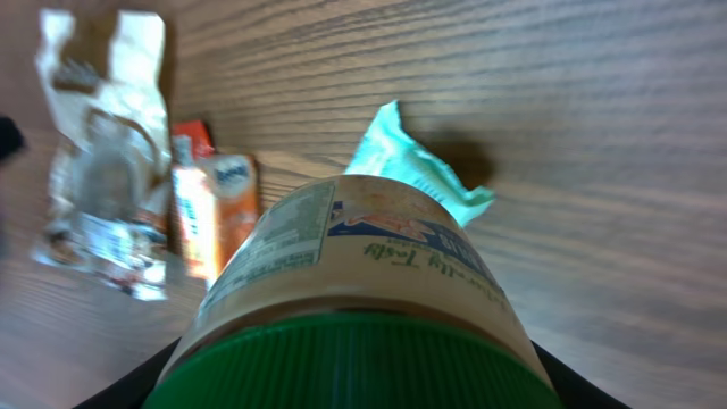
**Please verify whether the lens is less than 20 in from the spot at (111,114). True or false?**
True

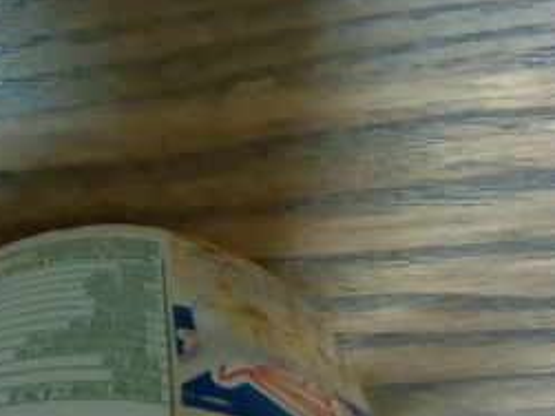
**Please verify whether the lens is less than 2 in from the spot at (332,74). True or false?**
False

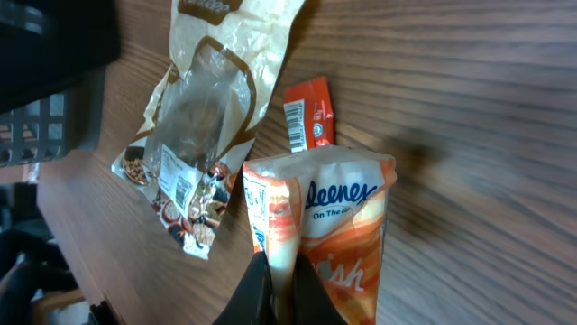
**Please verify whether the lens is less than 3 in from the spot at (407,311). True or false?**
False

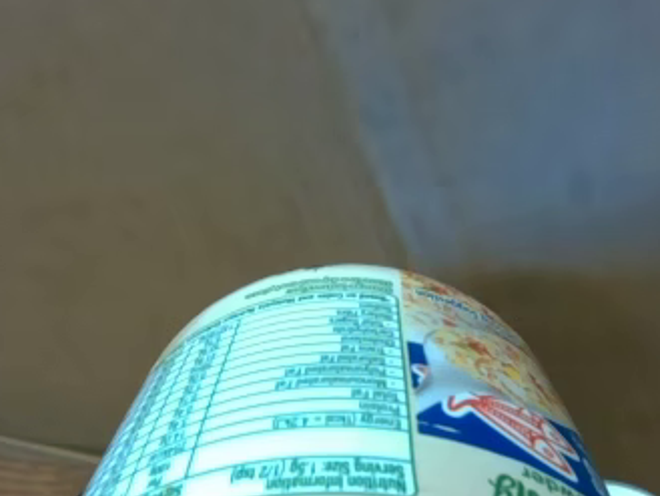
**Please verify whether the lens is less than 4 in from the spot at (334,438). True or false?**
True

